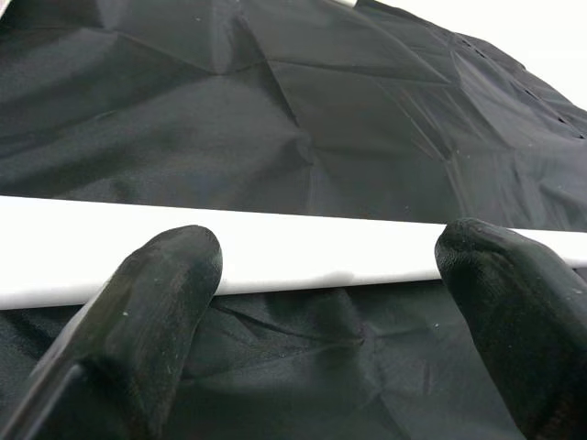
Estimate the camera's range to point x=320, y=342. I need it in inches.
6.3

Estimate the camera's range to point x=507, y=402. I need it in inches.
2.9

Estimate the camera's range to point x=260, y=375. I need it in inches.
5.6

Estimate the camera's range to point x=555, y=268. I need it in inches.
2.6

